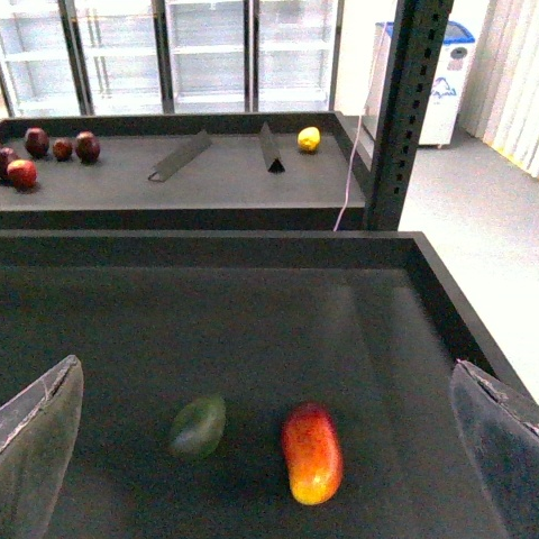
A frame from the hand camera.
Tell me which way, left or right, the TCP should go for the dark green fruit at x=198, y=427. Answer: Should be left.
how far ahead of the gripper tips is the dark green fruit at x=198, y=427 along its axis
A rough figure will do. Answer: I'd say 0.28 metres.
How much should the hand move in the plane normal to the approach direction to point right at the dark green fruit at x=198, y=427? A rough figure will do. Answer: You'd move 0.04 metres to the left and 0.34 metres down.
